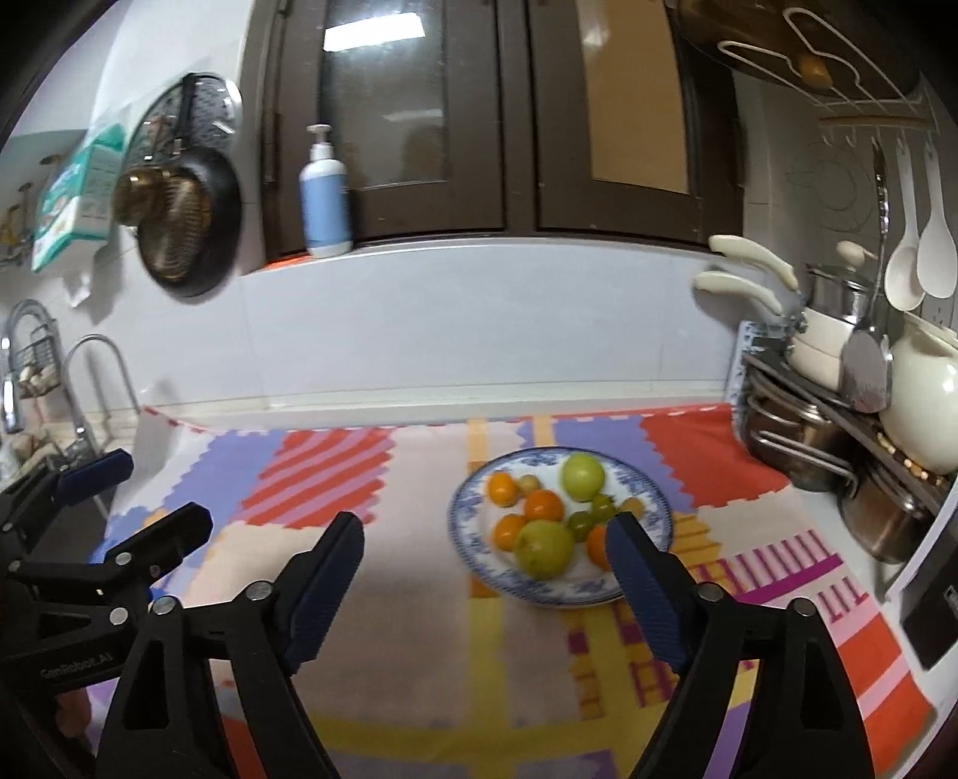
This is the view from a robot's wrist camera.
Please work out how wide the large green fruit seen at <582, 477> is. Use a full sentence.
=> The width across the large green fruit seen at <582, 477> works out to 4.7 centimeters.
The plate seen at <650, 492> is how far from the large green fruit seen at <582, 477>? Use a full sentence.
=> Measured point to point, the large green fruit seen at <582, 477> and the plate seen at <650, 492> are 8.1 centimeters apart.
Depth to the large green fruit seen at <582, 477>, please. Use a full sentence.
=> The z-distance from the camera to the large green fruit seen at <582, 477> is 35.2 centimeters.
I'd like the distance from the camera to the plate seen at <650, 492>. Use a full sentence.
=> The camera is separated from the plate seen at <650, 492> by 35.7 centimeters.
